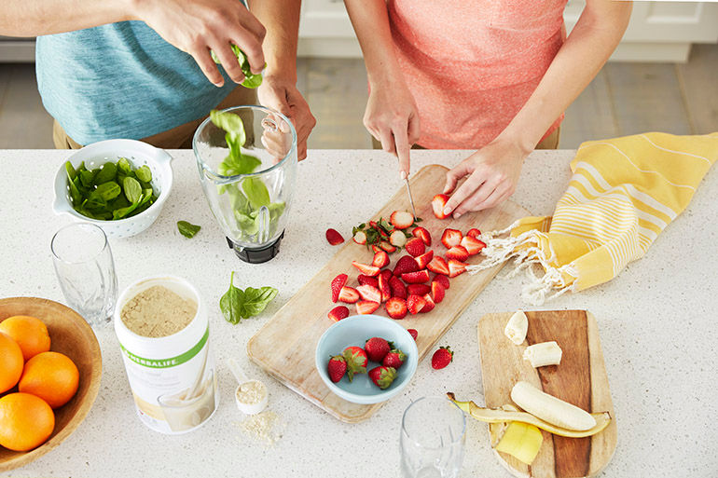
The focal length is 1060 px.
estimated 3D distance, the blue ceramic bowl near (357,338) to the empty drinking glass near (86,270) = 0.354 m
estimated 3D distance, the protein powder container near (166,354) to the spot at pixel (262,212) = 0.307 m
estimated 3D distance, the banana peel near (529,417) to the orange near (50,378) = 0.572 m
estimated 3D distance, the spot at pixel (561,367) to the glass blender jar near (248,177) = 0.469 m
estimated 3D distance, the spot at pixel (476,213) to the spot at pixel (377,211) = 0.146 m
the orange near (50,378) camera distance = 1.246 m
